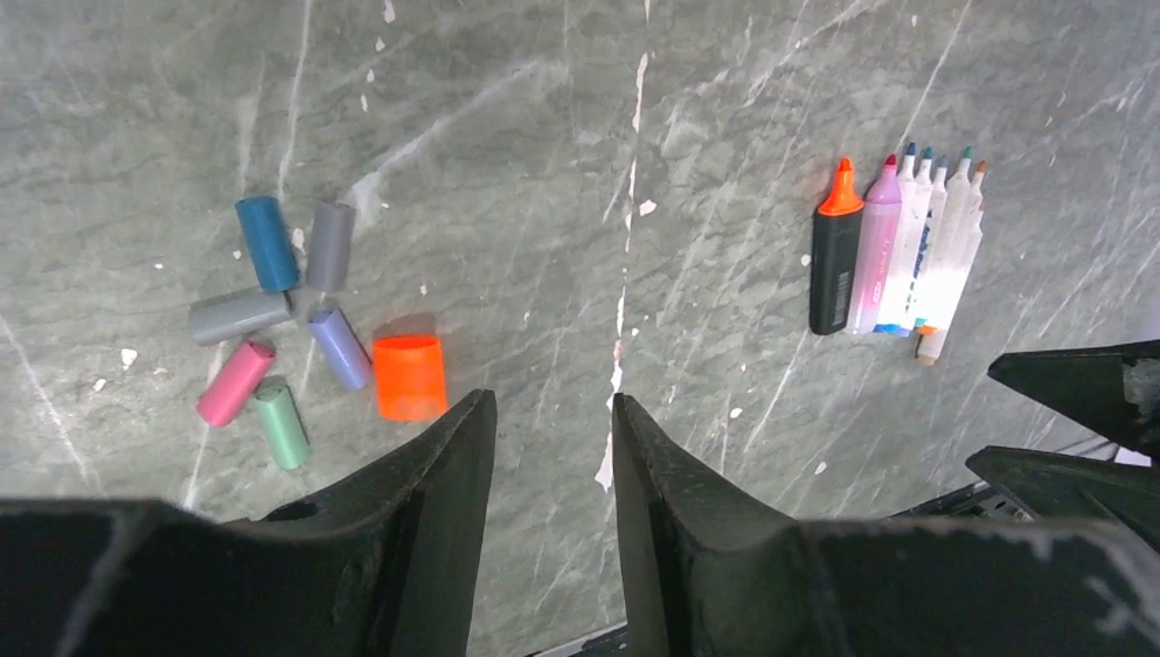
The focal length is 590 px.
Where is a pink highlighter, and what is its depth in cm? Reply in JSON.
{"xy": [884, 197], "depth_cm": 31.9}
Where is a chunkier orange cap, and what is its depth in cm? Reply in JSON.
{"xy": [404, 355], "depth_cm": 22.2}
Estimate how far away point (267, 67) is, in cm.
18.5
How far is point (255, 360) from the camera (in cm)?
20.6
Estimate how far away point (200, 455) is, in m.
0.218
